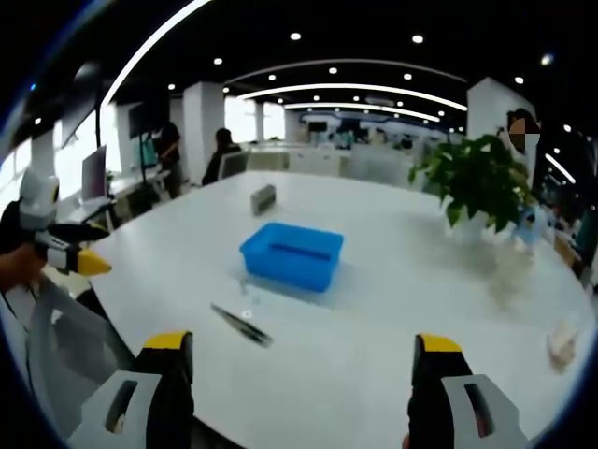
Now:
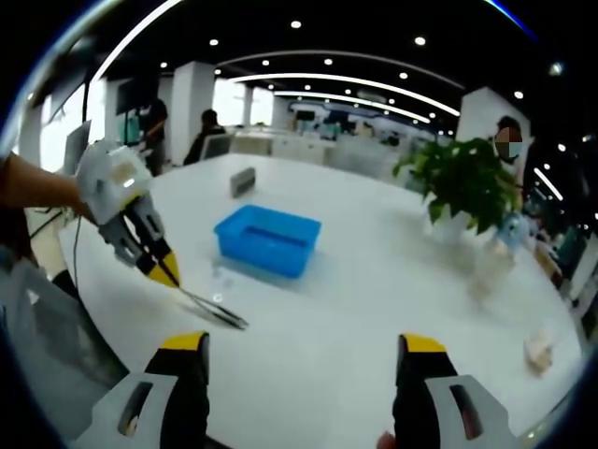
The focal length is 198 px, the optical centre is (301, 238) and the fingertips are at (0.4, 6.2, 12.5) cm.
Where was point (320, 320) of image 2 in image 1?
[347, 331]
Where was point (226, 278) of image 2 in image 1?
[254, 295]
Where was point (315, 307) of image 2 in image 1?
[341, 319]
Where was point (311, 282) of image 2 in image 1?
[337, 294]
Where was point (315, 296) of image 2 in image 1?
[341, 309]
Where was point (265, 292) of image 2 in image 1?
[293, 307]
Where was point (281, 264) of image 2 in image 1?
[307, 279]
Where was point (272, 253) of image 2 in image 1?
[297, 268]
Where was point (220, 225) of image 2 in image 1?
[245, 244]
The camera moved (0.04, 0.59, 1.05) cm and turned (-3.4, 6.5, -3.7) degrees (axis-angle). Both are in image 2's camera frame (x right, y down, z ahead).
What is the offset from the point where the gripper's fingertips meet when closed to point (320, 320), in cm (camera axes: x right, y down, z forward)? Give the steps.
In image 1: (347, 331)
Lens distortion: small
With the camera's turn undone = (347, 331) rotated by (3.4, -6.5, 3.7) degrees = (318, 317)
Shift in y = 317 - 320 = -3 px, too small to triangulate
Depth by eye ≈ 25.7 cm
Right of the camera ≈ 2.7 cm
Down from the camera ≈ 11.3 cm
From the fingertips = (right, down, depth) - fingertips = (2.7, 11.3, 25.7) - (0.4, 6.2, 12.5) = (2.3, 5.1, 13.2) cm
Between the fingers? no
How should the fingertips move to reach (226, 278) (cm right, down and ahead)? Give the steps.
In image 1: (254, 295)
Lens distortion: small
With the camera's turn undone = (254, 295) rotated by (3.4, -6.5, 3.7) degrees = (227, 280)
Shift in y = 280 - 278 = 2 px, too small to triangulate
Depth by eye ≈ 29.8 cm
Right of the camera ≈ -12.0 cm
Down from the camera ≈ 6.4 cm
From the fingertips = (right, down, depth) - fingertips = (-12.0, 6.4, 29.8) - (0.4, 6.2, 12.5) = (-12.4, 0.2, 17.3) cm
Between the fingers? no
